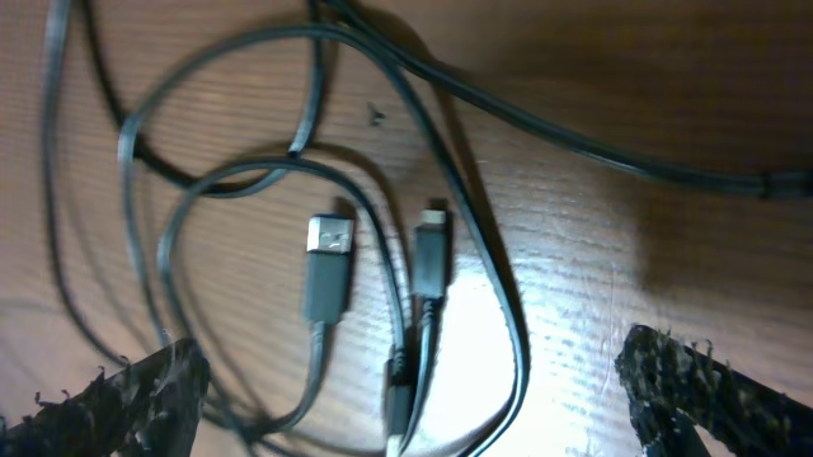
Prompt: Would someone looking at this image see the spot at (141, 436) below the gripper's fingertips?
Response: yes

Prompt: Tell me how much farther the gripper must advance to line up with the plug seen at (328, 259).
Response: roughly 5.3 centimetres

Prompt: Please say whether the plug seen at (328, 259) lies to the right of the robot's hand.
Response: no

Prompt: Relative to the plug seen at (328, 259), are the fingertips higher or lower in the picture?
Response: lower

